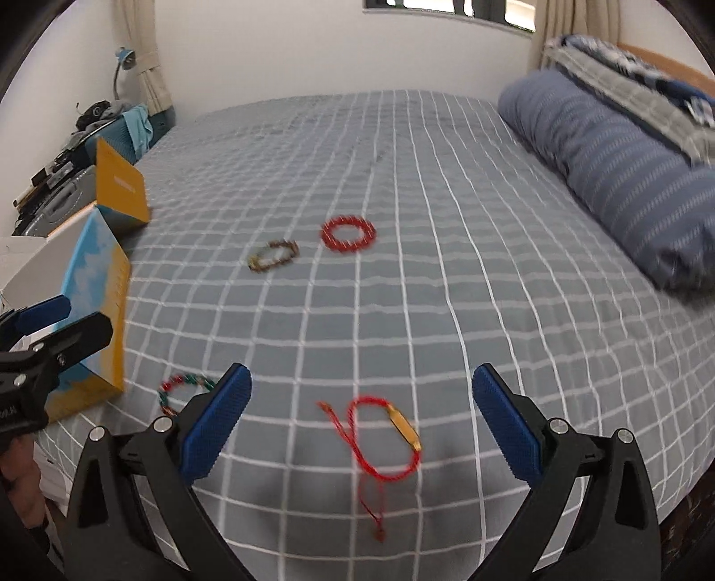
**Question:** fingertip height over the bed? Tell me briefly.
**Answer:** The drop is 9.1 cm.

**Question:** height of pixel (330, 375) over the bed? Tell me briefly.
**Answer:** Its height is 0.0 cm.

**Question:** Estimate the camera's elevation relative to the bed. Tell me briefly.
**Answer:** The camera is at 21.1 cm.

